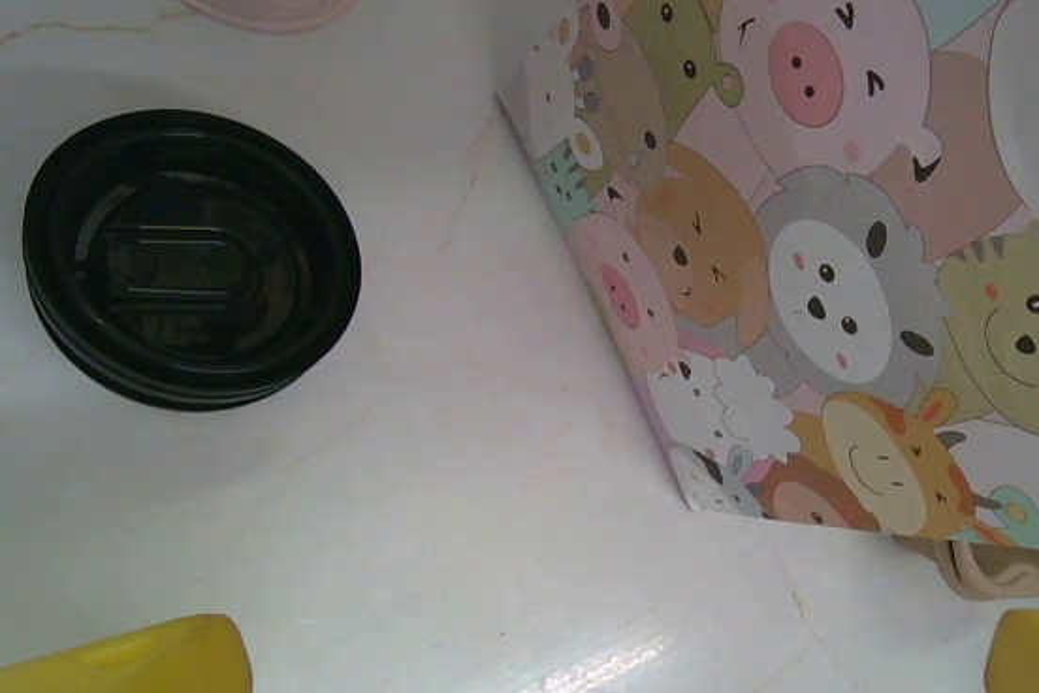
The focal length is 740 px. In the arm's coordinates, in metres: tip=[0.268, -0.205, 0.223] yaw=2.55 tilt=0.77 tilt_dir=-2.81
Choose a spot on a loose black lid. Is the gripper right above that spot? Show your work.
Loose black lid: at (191, 262)
Spot straight below the gripper: (335, 542)
Gap right in the picture ≈ -0.052 m
Gap up in the picture ≈ 0.089 m
Picture right, in the arm's axes = (cos(yaw), sin(yaw)) = (cos(2.55), sin(2.55)) = (-0.830, 0.558)
Picture up, in the arm's axes = (-sin(yaw), cos(yaw)) = (-0.558, -0.830)
Move = gap right × picture right + gap up × picture up = -0.052 × (-0.830, 0.558) + 0.089 × (-0.558, -0.830) = (-0.007, -0.103) m
Target = tip + move = (0.268, -0.205) + (-0.007, -0.103) = (0.261, -0.308) m
Length of the move = √((-0.007)² + (-0.103)²) = 0.103 m
Lined up (within 0.02 m)? 0.103 ≥ 0.02, so no
